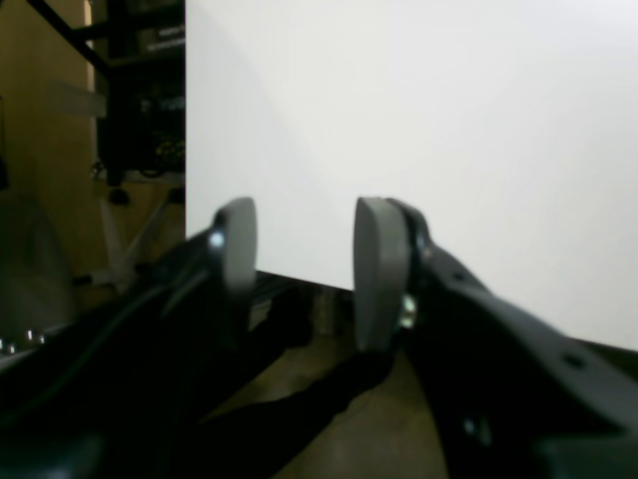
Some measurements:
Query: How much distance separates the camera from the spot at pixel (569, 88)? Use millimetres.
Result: The camera is 162 mm from the spot at pixel (569, 88).
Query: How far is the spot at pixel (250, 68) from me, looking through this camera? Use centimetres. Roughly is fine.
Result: Its depth is about 25 cm.
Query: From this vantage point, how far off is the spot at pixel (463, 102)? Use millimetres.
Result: 185 mm.
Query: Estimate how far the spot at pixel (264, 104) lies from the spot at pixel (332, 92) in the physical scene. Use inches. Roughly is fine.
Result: Looks like 2 in.
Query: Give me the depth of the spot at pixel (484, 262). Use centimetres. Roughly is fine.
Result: Maybe 19 cm.
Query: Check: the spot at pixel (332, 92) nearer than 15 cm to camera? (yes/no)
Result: No.
